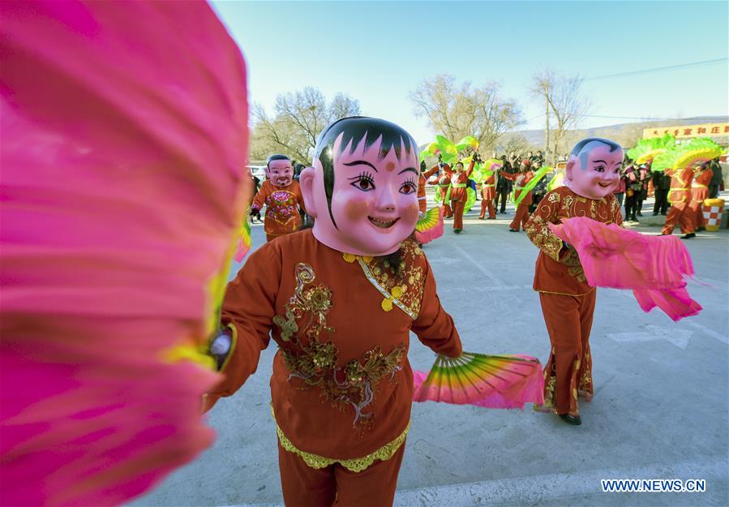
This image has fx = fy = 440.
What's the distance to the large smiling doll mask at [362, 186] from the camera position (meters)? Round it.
approx. 1.3 m
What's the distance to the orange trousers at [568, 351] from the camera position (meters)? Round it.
approx. 2.4 m
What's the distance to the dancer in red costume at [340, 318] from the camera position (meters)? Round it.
approx. 1.3 m
